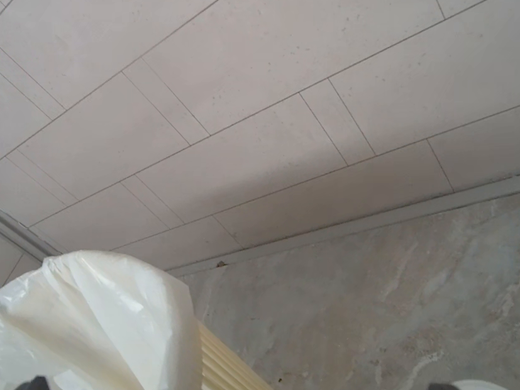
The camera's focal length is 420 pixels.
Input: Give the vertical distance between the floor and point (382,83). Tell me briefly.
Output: Measured up from the floor, point (382,83) is at 16.6 centimetres.
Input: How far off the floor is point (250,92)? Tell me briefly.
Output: Point (250,92) is 22.9 centimetres above the floor.
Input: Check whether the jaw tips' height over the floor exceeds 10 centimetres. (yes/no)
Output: Yes.
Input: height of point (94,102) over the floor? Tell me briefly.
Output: Measured up from the floor, point (94,102) is at 32.3 centimetres.
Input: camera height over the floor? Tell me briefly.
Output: The lens's height over the floor is 41.7 centimetres.
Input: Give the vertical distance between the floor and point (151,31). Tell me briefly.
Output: Point (151,31) is 34.7 centimetres above the floor.
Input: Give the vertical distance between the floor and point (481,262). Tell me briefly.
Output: Relative to the floor, the height of point (481,262) is 0.0 centimetres.
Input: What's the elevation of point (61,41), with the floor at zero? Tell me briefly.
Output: Relative to the floor, the height of point (61,41) is 39.9 centimetres.
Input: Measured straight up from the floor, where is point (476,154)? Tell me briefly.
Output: Point (476,154) is 3.4 centimetres above the floor.
